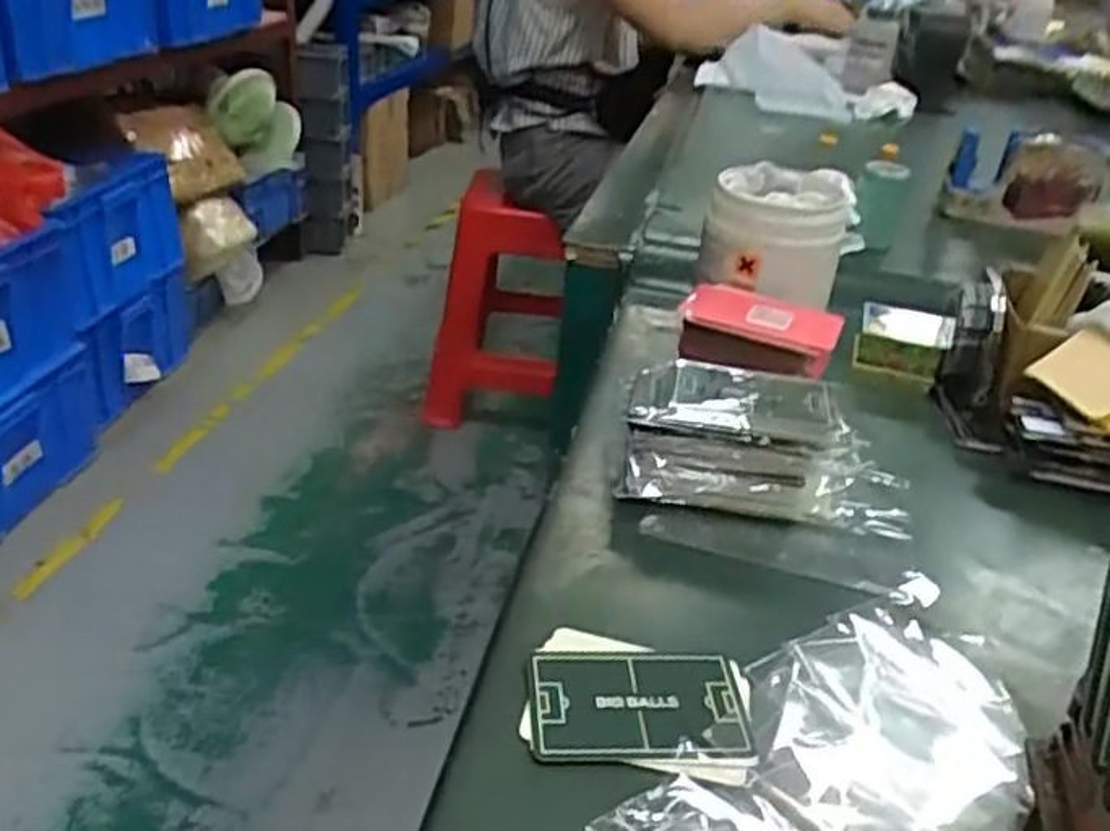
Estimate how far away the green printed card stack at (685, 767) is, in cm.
36.3
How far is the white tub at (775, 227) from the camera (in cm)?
66.2
